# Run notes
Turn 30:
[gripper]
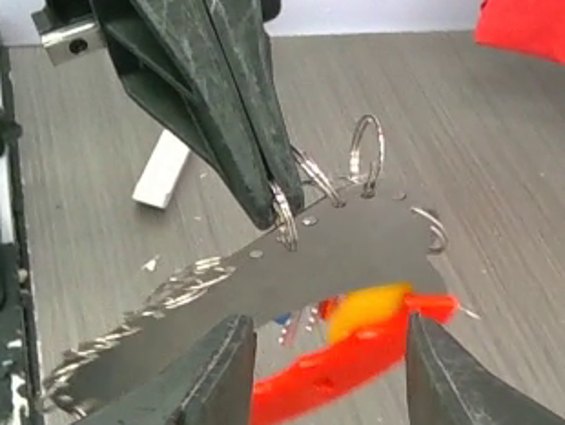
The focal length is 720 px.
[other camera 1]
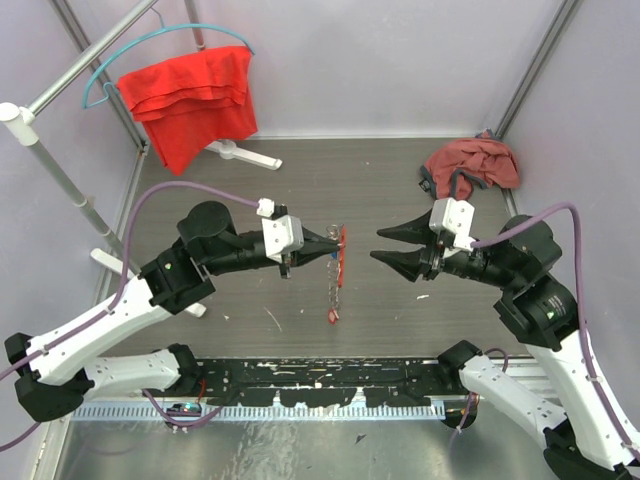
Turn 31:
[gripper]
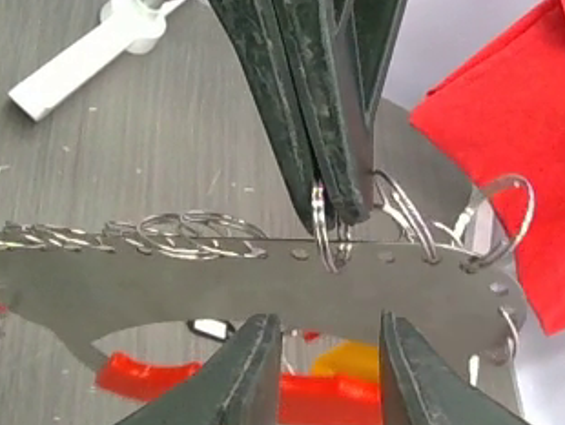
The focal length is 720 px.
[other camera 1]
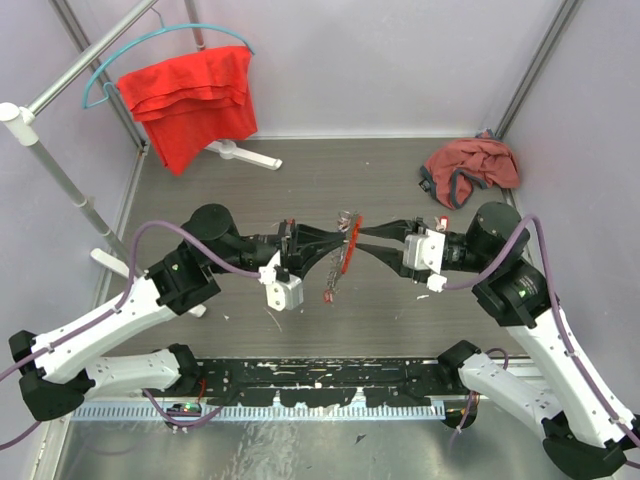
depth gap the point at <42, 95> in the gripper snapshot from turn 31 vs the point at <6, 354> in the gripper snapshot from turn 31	0.105m.
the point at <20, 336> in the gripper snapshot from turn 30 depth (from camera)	0.579m.
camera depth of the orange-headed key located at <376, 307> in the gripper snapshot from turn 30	0.208m.
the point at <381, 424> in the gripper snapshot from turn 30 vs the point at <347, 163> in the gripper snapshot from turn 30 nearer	The point at <381, 424> in the gripper snapshot from turn 30.
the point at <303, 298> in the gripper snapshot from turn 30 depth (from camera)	0.209m.
